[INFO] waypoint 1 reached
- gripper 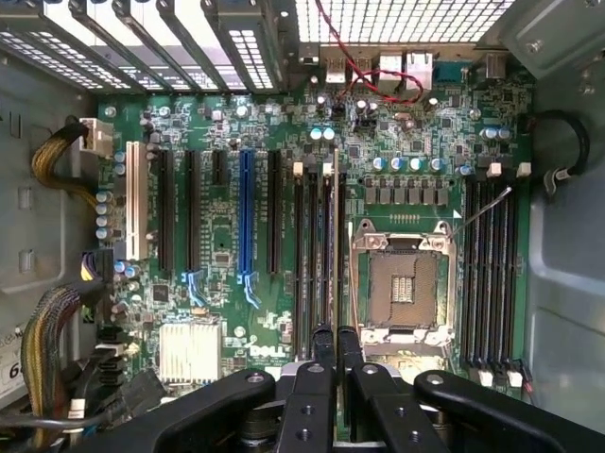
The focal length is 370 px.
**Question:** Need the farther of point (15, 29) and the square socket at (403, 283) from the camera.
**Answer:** square socket at (403, 283)

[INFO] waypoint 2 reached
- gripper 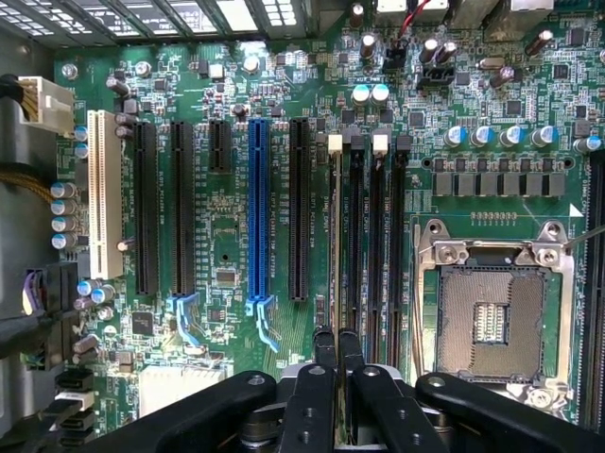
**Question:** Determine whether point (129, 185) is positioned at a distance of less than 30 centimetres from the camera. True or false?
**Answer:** true

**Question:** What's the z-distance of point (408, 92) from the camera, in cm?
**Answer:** 18.3

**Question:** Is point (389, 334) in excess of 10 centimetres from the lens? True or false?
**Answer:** true

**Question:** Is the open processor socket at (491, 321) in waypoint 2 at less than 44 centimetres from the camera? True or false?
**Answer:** true

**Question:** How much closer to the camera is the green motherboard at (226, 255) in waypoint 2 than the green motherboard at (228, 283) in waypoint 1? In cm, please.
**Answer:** 8.4

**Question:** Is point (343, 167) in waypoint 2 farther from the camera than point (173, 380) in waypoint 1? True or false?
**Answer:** false

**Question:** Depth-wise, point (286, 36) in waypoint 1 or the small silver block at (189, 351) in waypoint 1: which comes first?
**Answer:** point (286, 36) in waypoint 1

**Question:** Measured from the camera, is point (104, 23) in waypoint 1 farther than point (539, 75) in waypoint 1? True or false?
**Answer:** false

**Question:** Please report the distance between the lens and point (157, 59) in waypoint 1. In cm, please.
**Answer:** 22.0

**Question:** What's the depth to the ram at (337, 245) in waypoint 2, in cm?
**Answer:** 18.8

